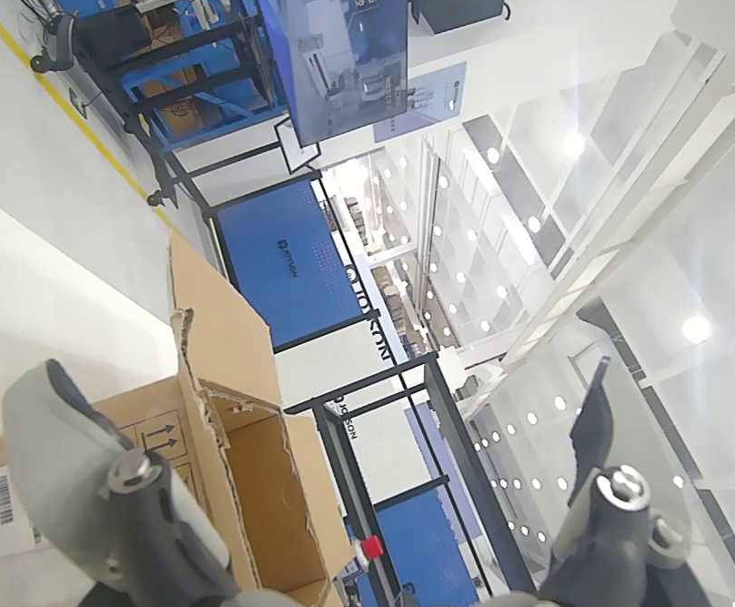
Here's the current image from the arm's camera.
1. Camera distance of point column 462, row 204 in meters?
roughly 5.87 metres
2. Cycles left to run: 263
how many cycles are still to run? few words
263 cycles left
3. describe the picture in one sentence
A tilted wrist-camera view shows two gripper fingers near an open cardboard box, with blue and white partition panels, dark frames and a brightly lit white ceiling behind.
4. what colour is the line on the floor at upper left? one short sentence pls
The floor line is yellow.
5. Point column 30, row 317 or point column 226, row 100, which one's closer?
point column 30, row 317
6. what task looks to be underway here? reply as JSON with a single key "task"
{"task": "gripper working near an open cardboard box, possibly picking or packing"}
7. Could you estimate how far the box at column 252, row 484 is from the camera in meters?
roughly 0.56 metres
